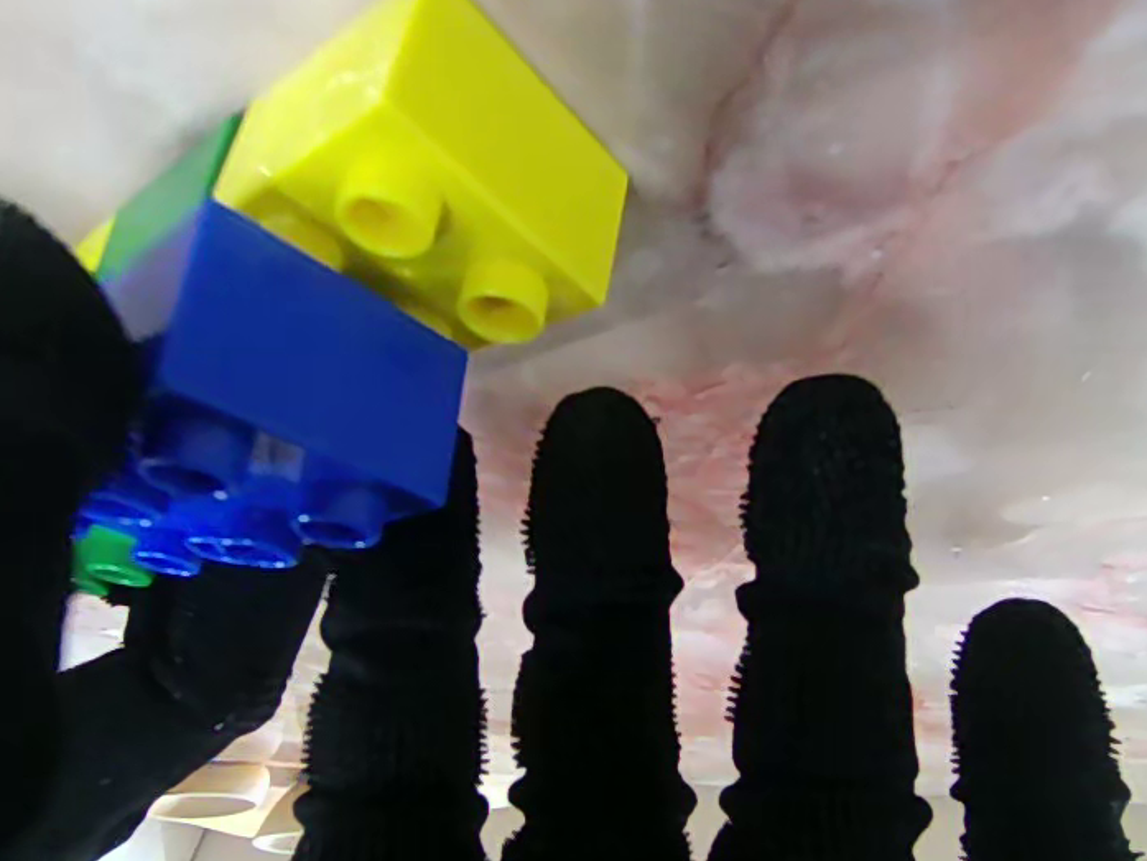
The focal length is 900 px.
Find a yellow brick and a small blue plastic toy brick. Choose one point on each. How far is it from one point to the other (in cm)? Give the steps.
Yellow brick: pixel (413, 148), depth ≈ 8.4 cm
Small blue plastic toy brick: pixel (305, 395), depth ≈ 9.3 cm
Offset in the image plane ≈ 2.5 cm
Depth offset = 9.3 - 8.4 = 0.9 cm
Straight-line distance = sqrt(offset in the image plane^2 + depth offset^2) = sqrt(2.5^2 + 0.9^2) = 2.7 cm
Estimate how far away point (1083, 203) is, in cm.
10.1
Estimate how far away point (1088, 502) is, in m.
0.163
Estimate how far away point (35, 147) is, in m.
0.115
